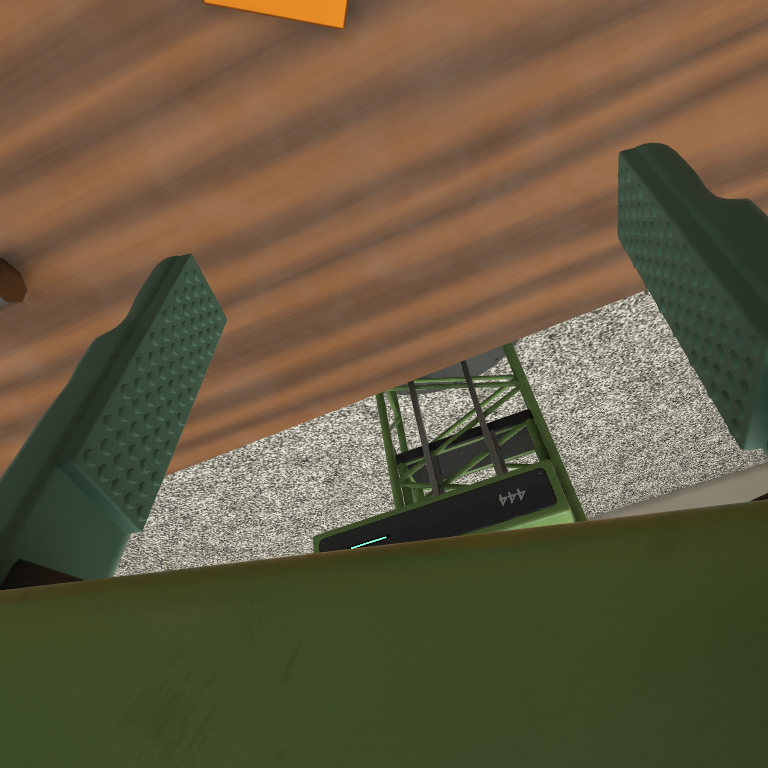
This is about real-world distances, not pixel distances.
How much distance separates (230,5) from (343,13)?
6.0 cm

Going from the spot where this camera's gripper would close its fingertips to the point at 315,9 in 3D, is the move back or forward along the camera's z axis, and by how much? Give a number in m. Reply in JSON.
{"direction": "forward", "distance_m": 0.162}

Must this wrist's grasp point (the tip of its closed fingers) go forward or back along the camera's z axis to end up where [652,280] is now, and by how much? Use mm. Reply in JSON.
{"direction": "back", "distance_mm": 28}

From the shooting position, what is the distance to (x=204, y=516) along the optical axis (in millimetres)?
2199

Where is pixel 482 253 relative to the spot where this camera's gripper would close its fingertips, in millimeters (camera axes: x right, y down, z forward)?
(76, -70, 313)

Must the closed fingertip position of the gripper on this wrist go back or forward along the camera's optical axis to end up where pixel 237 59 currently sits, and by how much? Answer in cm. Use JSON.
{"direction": "forward", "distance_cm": 18.7}

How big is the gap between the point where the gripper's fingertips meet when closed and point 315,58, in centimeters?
25.3

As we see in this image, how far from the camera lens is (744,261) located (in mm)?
85

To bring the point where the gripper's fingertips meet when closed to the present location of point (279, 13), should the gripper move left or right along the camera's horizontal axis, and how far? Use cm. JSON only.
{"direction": "left", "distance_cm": 6.0}

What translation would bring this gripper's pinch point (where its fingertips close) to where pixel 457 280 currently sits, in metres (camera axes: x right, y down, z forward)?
(0.058, -0.052, 0.329)

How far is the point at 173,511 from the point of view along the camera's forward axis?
7.032 ft

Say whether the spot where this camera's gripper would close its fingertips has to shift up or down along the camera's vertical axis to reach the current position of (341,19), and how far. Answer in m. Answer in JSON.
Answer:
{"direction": "up", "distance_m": 0.165}

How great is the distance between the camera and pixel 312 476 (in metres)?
2.101

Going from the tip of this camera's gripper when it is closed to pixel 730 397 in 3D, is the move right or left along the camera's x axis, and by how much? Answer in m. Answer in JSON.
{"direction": "right", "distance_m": 0.050}

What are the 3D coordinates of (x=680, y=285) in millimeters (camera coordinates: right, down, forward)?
(53, -18, 101)

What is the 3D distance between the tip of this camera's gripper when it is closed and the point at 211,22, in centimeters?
25.9

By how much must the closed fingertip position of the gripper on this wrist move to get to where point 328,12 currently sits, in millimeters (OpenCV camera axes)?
(-34, -167, 164)

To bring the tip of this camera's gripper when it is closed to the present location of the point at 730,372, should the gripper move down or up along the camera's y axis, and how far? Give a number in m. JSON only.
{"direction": "down", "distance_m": 0.033}
